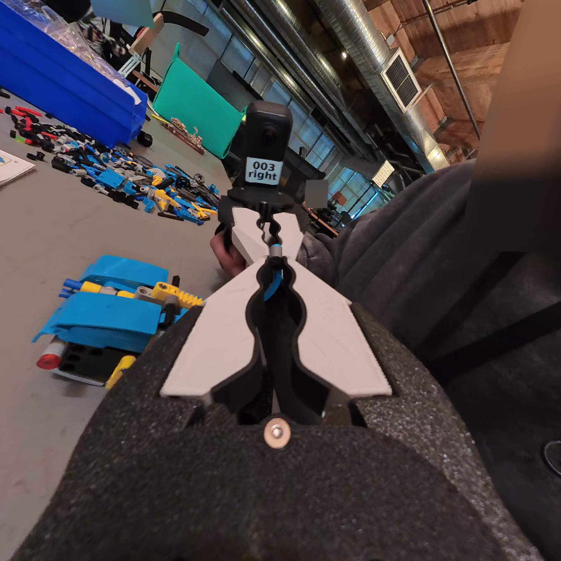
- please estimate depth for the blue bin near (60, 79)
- 35.7 centimeters
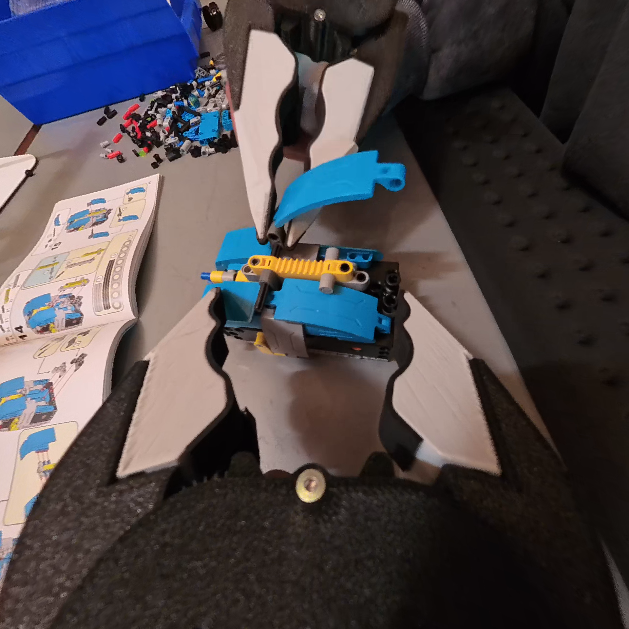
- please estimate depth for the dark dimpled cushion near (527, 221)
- 17.7 centimeters
